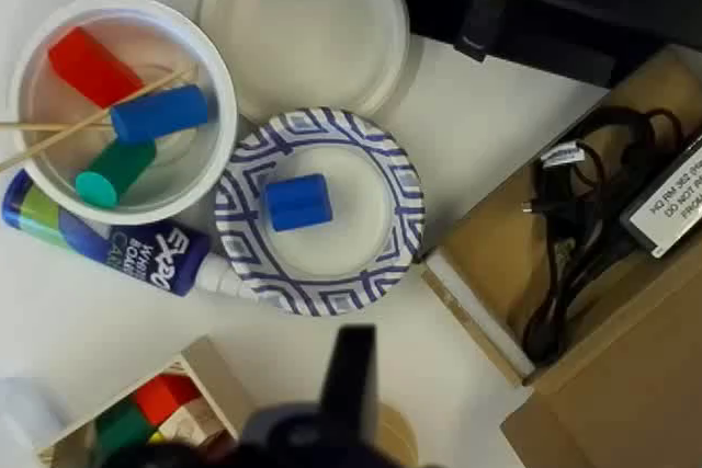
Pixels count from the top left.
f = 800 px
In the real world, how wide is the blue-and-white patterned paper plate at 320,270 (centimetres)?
15.2 cm.
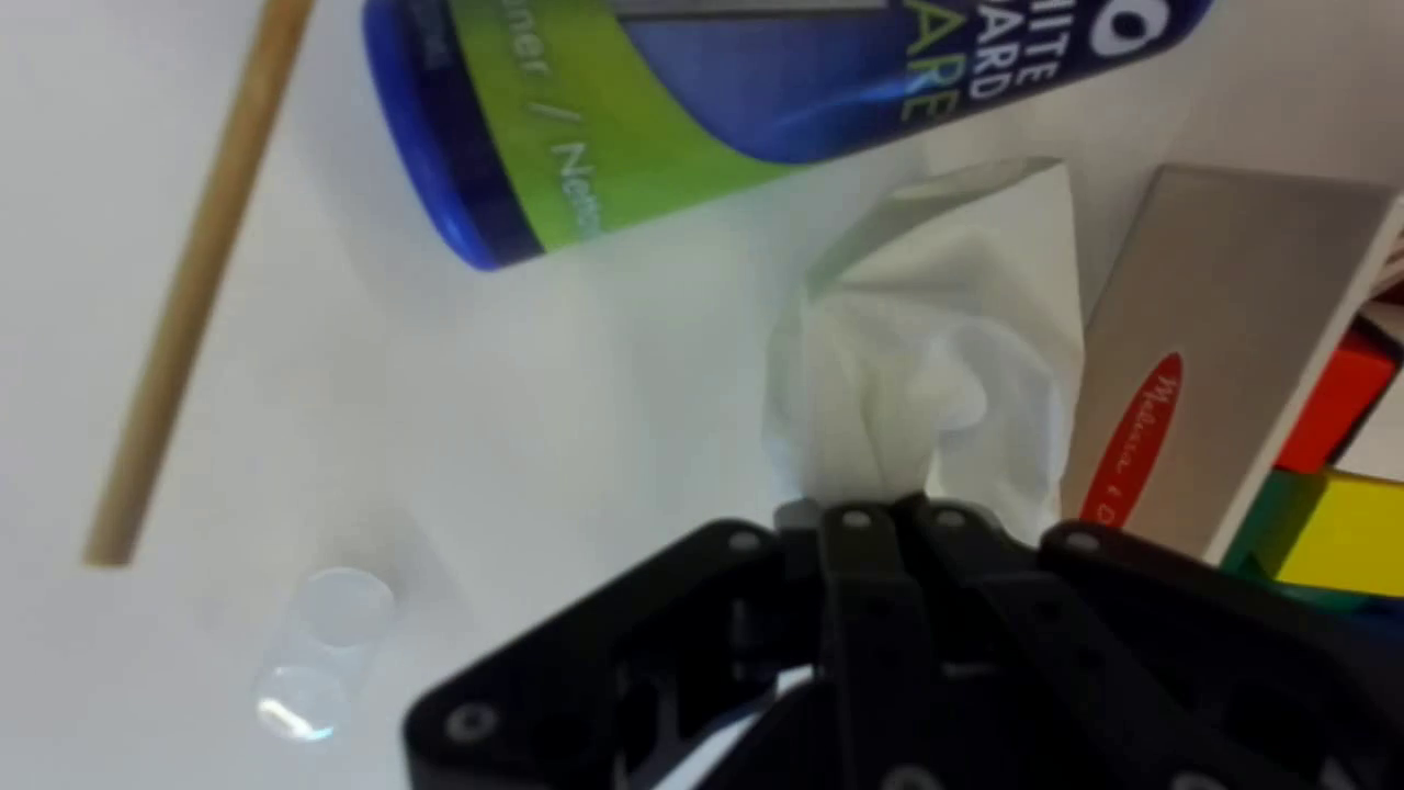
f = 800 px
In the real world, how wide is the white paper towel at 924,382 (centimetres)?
6.1 cm.
